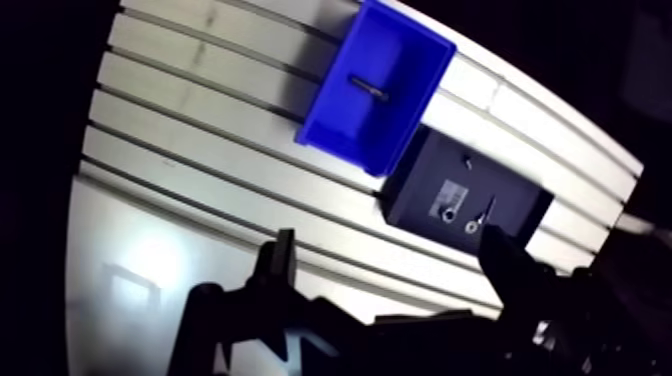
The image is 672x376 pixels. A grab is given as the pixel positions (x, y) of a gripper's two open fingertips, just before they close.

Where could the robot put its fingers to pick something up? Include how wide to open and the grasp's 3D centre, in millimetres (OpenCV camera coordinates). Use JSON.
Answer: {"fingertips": [[395, 168], [421, 179]], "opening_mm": 36, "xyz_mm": [103, -21, 449]}

